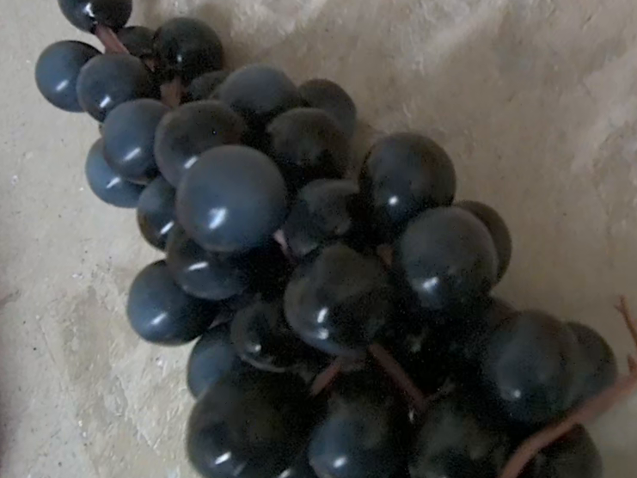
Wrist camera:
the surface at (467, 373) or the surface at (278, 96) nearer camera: the surface at (467, 373)
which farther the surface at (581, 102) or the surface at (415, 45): the surface at (415, 45)
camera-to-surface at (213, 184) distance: 4.3 inches
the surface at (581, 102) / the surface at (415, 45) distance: 1.9 inches
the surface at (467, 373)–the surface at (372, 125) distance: 3.0 inches
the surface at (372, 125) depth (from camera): 6.3 inches
